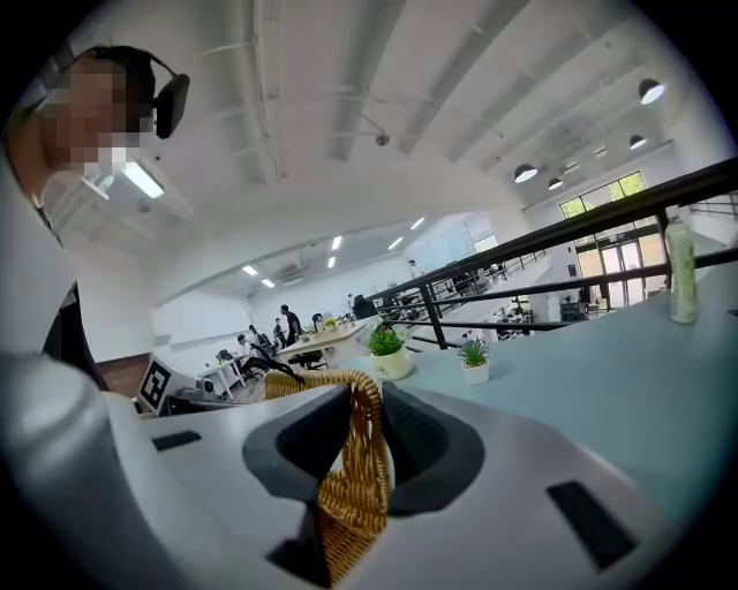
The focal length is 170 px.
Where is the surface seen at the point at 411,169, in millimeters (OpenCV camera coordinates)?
(896, -2737, 3127)

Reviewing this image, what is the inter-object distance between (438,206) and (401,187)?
0.882 m

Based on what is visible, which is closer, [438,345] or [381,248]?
[438,345]

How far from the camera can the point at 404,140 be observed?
2711 mm

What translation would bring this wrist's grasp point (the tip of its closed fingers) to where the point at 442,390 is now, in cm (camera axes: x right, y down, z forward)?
(17.0, 14.8, 23.7)

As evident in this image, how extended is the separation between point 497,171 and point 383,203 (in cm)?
371.3

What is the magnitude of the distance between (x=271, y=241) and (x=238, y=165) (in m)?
1.270

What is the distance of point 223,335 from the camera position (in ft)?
12.511

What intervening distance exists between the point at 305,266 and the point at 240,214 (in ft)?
8.720

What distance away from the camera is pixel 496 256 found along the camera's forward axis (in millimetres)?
684

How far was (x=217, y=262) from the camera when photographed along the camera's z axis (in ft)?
6.751

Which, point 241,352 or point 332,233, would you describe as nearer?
point 332,233

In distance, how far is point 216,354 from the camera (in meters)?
3.259

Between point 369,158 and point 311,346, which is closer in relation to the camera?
point 311,346

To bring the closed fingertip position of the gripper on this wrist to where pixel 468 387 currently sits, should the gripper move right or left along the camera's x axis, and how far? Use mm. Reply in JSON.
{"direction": "right", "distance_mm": 215}

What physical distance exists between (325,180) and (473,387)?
3344mm

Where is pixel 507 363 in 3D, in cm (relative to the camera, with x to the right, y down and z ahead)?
(31.2, 14.4, 31.6)

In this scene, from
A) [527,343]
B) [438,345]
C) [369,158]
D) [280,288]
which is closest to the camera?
[527,343]

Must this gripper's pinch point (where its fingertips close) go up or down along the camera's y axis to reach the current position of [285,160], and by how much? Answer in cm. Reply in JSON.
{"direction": "up", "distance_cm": 219.6}

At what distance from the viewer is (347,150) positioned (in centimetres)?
244.4

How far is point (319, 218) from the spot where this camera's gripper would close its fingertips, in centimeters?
287.7

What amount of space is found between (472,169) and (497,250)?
493.1cm

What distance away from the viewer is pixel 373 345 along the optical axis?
19.66 inches

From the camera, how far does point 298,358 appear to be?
2684 mm

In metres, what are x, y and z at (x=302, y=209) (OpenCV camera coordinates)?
(-1.039, -1.425, 2.470)

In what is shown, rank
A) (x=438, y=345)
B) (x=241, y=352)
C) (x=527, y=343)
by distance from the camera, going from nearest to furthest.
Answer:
(x=527, y=343) → (x=438, y=345) → (x=241, y=352)

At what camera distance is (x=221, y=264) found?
2.076m
